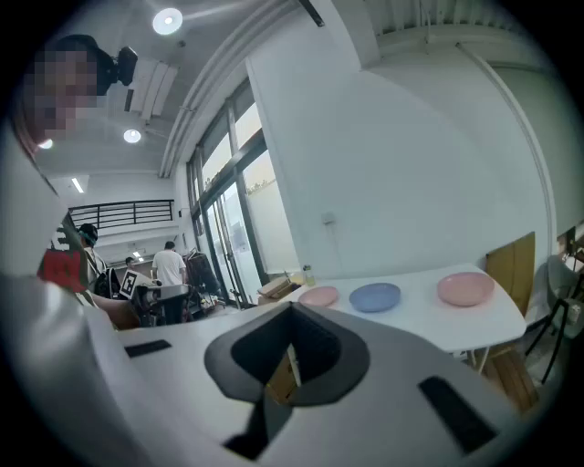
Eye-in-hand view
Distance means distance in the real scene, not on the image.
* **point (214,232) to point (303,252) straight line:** 7.7 feet
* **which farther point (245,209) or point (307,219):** point (245,209)
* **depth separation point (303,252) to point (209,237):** 5.5 feet
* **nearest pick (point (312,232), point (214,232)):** point (312,232)
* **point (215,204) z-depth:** 8.4 feet
